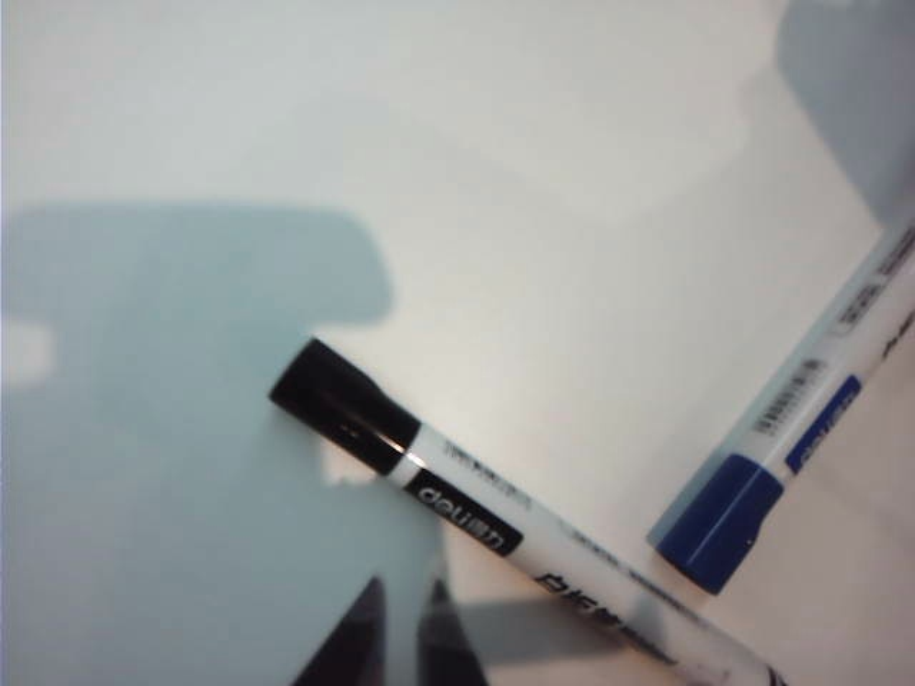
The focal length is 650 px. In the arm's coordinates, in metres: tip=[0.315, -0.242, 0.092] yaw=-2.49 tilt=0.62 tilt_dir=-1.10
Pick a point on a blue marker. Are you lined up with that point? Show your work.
Blue marker: at (815, 386)
Spot straight below the gripper: (397, 530)
Offset right in the picture: about 0.101 m
Offset up in the picture: about 0.036 m
Picture right, in the arm's axes = (cos(yaw), sin(yaw)) = (cos(-2.49), sin(-2.49)) = (-0.795, -0.606)
Picture up, in the arm's axes = (-sin(yaw), cos(yaw)) = (0.606, -0.795)
Move = offset right * picture right + offset up * picture up = 0.101 * (-0.795, -0.606) + 0.036 * (0.606, -0.795) = (-0.058, -0.090) m
Goal = tip + move = (0.315, -0.242) + (-0.058, -0.090) = (0.257, -0.332) m
Length of the move = sqrt((-0.058)^2 + (-0.090)^2) = 0.107 m
Lined up (within 0.02 m)? 0.107 >= 0.02, so no
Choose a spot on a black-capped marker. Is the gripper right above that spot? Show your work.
Black-capped marker: at (322, 389)
Spot straight below the gripper: (397, 530)
Offset right in the picture: about -0.017 m
Offset up in the picture: about 0.032 m
Picture right, in the arm's axes = (cos(yaw), sin(yaw)) = (cos(-2.49), sin(-2.49)) = (-0.795, -0.606)
Picture up, in the arm's axes = (-sin(yaw), cos(yaw)) = (0.606, -0.795)
Move = offset right * picture right + offset up * picture up = -0.017 * (-0.795, -0.606) + 0.032 * (0.606, -0.795) = (0.033, -0.015) m
Goal = tip + move = (0.315, -0.242) + (0.033, -0.015) = (0.348, -0.257) m
Length of the move = sqrt(0.033^2 + (-0.015)^2) = 0.036 m
Lined up (within 0.02 m)? 0.036 >= 0.02, so no
